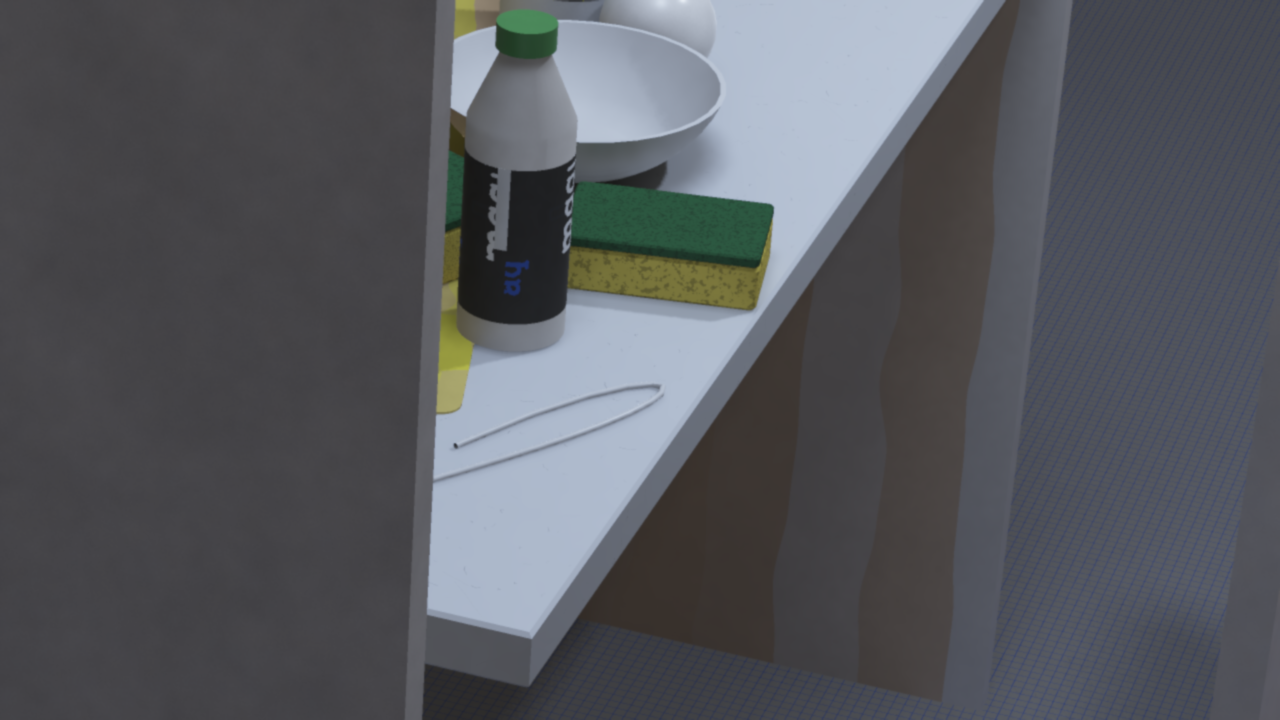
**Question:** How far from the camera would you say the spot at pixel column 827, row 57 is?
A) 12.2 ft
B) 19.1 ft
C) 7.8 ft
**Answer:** C

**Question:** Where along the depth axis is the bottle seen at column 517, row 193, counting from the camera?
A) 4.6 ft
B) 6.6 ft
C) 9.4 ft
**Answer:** B

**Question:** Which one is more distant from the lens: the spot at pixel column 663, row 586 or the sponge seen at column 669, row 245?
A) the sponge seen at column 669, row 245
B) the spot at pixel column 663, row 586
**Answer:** B

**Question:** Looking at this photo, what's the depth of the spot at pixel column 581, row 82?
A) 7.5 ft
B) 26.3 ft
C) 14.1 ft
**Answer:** A

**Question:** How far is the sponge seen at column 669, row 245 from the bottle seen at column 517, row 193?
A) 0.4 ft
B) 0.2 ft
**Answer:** A

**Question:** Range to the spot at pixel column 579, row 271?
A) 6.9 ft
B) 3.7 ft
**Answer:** A

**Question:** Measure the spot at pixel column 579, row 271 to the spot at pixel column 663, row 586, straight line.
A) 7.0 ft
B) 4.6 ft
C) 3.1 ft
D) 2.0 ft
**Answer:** C

